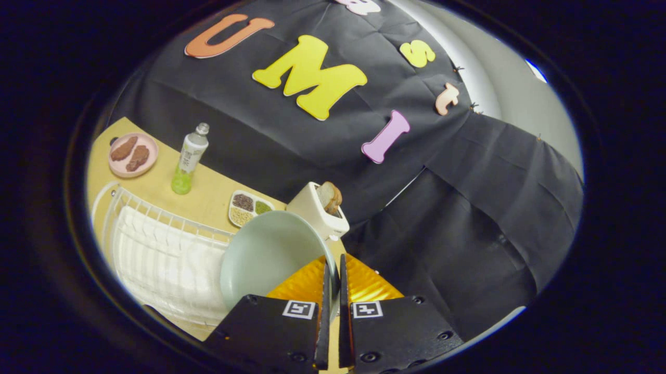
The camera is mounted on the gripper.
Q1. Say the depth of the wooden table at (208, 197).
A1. 395 millimeters

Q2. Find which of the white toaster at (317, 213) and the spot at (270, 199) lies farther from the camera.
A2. the spot at (270, 199)

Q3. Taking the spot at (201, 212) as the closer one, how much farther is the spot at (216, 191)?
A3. 112 millimeters

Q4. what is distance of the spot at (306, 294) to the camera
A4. 82 millimeters

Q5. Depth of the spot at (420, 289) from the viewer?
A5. 621 millimeters

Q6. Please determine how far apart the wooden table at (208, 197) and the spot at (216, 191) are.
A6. 52 millimeters

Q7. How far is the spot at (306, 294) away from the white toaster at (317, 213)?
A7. 379 millimeters

